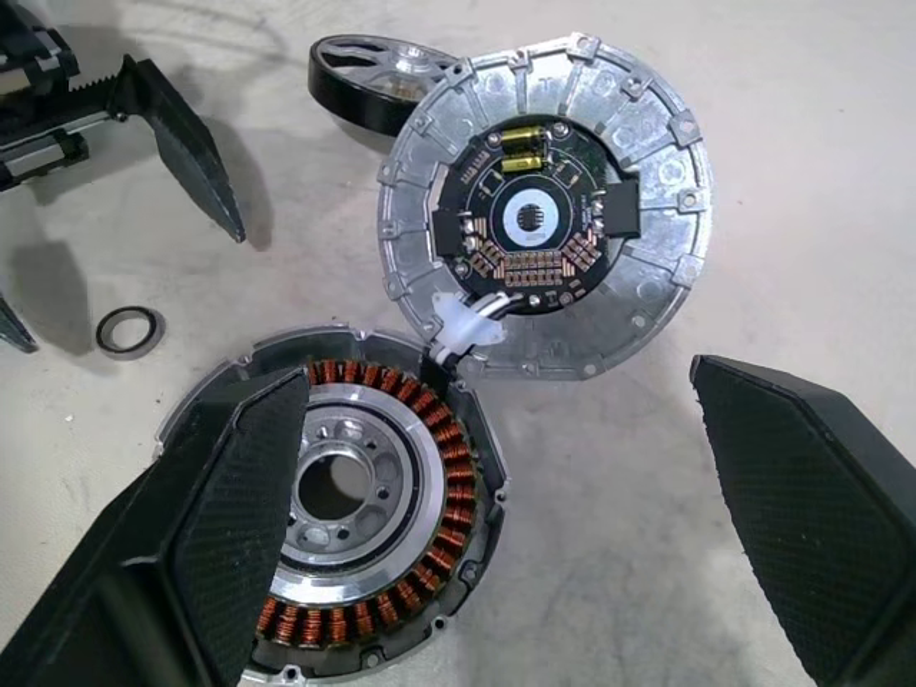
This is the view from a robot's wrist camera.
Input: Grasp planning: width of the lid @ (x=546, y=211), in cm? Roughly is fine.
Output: 9 cm
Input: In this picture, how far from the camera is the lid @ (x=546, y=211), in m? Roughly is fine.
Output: 0.16 m
